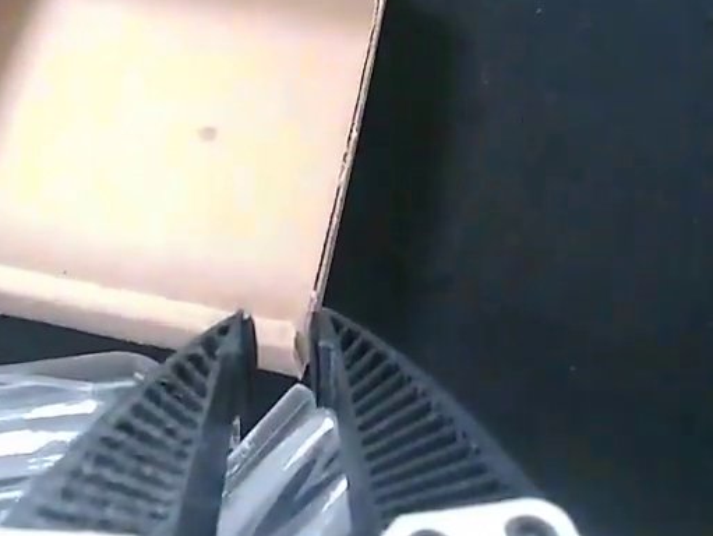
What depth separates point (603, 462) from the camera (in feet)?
0.62

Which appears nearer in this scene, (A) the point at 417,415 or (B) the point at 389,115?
(A) the point at 417,415

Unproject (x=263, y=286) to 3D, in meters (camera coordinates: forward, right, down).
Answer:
(0.202, -0.030, 0.006)

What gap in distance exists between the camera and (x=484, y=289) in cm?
20.4

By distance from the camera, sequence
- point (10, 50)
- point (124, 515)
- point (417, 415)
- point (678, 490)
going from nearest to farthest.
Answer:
point (124, 515)
point (417, 415)
point (678, 490)
point (10, 50)

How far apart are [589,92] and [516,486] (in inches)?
6.87

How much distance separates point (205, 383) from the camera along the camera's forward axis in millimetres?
109

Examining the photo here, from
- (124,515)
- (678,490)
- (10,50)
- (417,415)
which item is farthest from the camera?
(10,50)

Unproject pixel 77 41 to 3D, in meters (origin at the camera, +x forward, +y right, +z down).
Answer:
(0.230, -0.105, -0.085)

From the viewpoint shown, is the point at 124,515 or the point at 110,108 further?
the point at 110,108

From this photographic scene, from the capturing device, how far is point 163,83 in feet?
0.74

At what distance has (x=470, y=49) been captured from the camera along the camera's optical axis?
23.1 cm

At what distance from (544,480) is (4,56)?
0.23 metres

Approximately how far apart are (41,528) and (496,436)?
13.9 cm

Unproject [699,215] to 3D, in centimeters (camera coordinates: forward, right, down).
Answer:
(21.2, 11.0, -1.7)

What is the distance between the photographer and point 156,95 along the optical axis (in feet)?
0.73

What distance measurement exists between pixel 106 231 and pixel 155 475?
138 millimetres

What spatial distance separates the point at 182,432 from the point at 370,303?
0.11m

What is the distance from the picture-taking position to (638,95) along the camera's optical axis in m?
0.23

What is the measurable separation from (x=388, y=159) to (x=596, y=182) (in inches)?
2.70

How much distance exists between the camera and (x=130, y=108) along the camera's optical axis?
0.727 feet

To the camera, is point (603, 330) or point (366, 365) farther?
point (603, 330)

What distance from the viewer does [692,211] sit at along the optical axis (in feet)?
0.70
